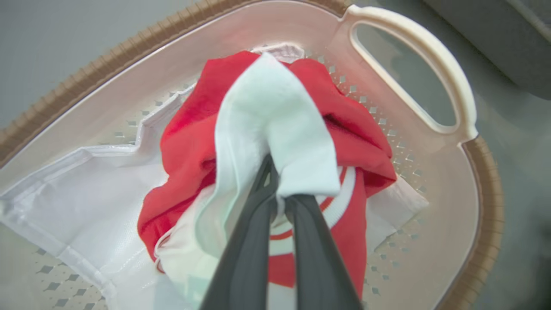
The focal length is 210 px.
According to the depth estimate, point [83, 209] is 0.149 metres from the camera.
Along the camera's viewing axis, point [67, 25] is 0.284 metres out.
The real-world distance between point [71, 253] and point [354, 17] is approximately 0.267 metres.
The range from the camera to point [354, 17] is 0.142 metres.
